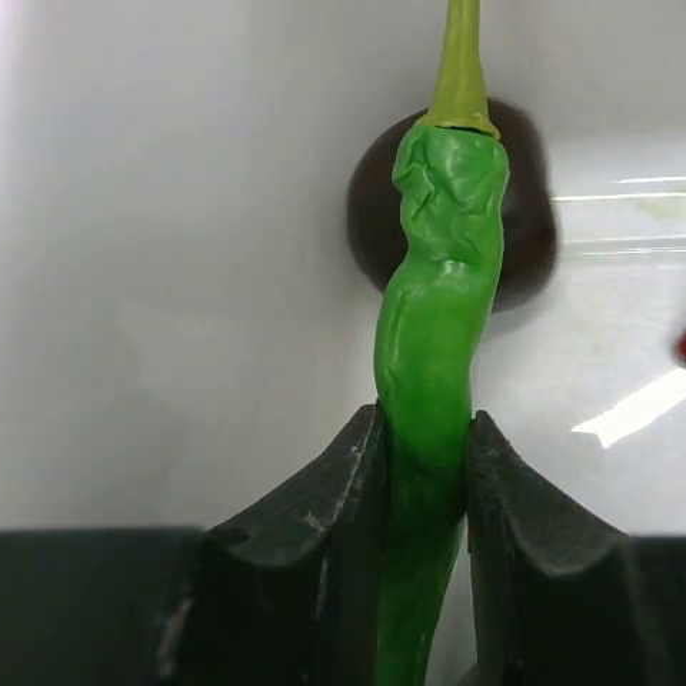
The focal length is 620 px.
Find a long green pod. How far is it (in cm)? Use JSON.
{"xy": [452, 163], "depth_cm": 11.5}
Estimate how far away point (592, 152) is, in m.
0.20
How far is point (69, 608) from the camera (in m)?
0.03
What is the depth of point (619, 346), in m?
0.19
